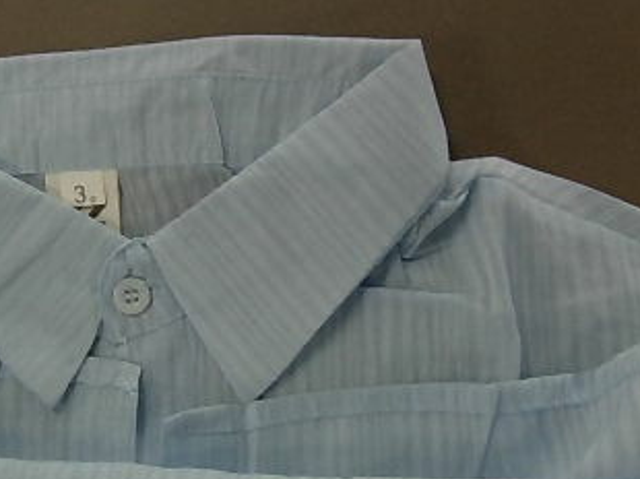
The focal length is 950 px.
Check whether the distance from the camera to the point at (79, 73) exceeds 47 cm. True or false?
false

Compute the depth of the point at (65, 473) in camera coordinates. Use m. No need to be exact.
Its depth is about 0.25 m.

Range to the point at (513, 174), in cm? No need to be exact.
Roughly 30 cm from the viewpoint.

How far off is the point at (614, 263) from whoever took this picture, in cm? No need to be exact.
I'd say 30 cm.

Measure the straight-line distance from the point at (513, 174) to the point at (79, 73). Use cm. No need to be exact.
Best guess: 14 cm.

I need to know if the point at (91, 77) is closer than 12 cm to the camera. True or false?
false

